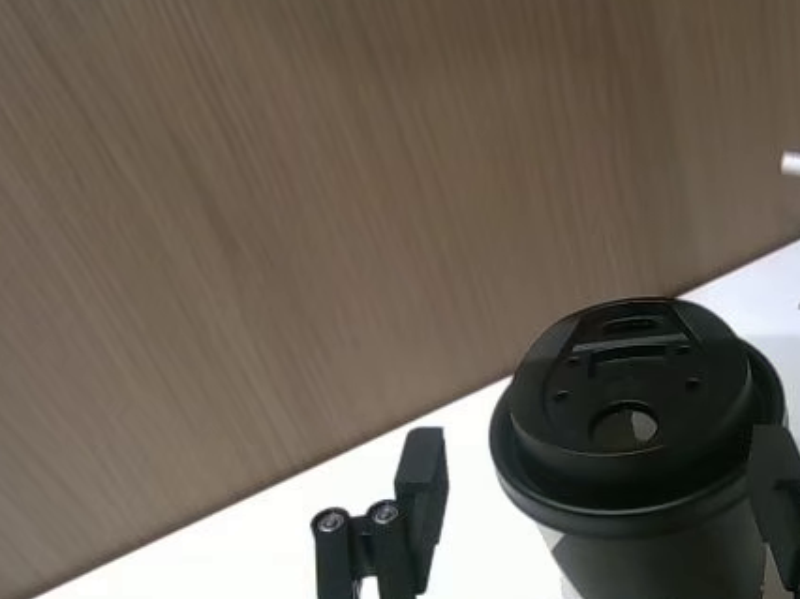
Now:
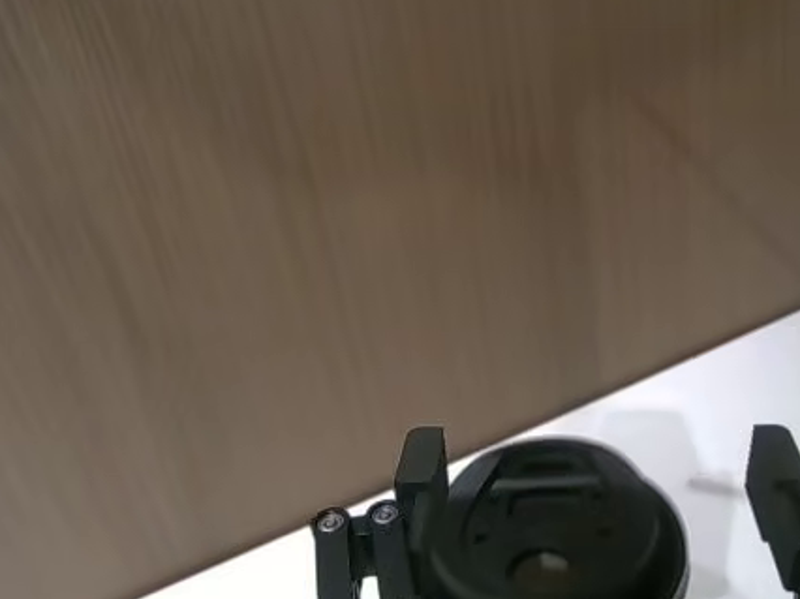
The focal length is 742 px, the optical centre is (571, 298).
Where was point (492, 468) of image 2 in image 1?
[571, 332]
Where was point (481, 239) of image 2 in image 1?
[558, 120]
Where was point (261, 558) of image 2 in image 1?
[368, 453]
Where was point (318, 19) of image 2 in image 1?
out of view
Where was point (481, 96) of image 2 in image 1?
out of view
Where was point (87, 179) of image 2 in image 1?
[159, 78]
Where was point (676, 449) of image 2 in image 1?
[781, 332]
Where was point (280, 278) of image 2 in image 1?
[357, 172]
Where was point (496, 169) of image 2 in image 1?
[568, 43]
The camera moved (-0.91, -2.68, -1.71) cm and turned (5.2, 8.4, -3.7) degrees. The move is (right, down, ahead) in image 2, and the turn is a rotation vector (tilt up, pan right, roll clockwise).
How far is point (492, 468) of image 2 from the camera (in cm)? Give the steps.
Same point in image 1: (571, 332)
Lens distortion: small
Without the rotation = (571, 332) rotated by (-5.2, -8.4, 3.7) degrees = (457, 397)
Shift in y = 397 - 468 = -71 px
Pixels from centre = 397 - 298 = 99 px
Depth = (focal length * move down - pixels from centre * move ahead) / shift = (742 * (-2.68) - 99 * (-1.71)) / (-71) = (-1988.56 - (-169.29)) / (-71) = -1819.27 / (-71) = 25.6 cm
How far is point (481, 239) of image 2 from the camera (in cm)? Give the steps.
Same point in image 1: (558, 120)
Lens distortion: small
Without the rotation = (558, 120) rotated by (-5.2, -8.4, 3.7) degrees = (459, 184)
Shift in y = 184 - 239 = -55 px
Pixels from centre = 184 - 298 = -114 px
Depth = (focal length * move down - pixels from centre * move ahead) / shift = (742 * (-2.68) - (-114) * (-1.71)) / (-55) = (-1988.56 - 194.94) / (-55) = -2183.5 / (-55) = 39.7 cm
